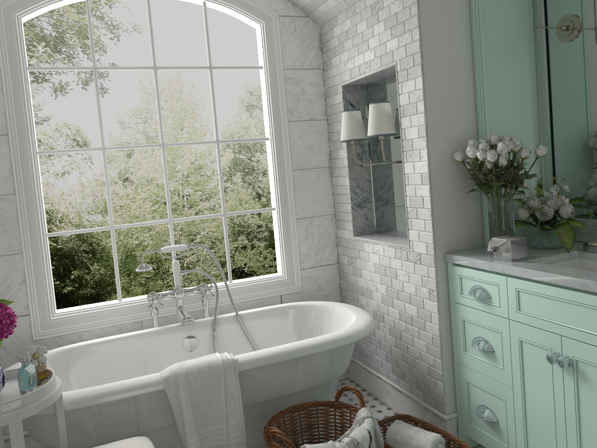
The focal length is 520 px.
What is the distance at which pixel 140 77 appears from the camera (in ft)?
27.2

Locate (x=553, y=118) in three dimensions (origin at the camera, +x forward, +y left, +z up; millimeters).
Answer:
(3021, -1492, 488)

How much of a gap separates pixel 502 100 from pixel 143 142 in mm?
6510

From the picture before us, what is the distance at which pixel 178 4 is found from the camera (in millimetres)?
8493

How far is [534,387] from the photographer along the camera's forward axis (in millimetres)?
2431

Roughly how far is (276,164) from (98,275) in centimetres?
544

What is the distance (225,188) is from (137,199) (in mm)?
1472

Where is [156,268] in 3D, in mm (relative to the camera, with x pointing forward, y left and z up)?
(8479, 2330, -1079)

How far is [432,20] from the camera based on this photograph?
112 inches

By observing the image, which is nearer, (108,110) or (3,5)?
(3,5)

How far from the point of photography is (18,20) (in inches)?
124

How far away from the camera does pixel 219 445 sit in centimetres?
253

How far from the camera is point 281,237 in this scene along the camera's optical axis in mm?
3837

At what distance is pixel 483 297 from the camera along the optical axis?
2.65 metres

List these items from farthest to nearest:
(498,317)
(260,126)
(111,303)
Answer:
(260,126) → (111,303) → (498,317)

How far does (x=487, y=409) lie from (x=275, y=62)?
8.67ft

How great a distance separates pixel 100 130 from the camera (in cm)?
337

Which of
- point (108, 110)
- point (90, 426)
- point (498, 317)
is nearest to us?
point (90, 426)

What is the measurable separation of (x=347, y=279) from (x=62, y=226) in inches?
222

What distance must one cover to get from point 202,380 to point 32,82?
22.4 feet

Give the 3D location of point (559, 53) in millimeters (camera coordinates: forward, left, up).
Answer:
(2942, -1486, 844)

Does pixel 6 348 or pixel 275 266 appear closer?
pixel 6 348

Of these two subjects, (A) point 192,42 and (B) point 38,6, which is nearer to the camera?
(B) point 38,6
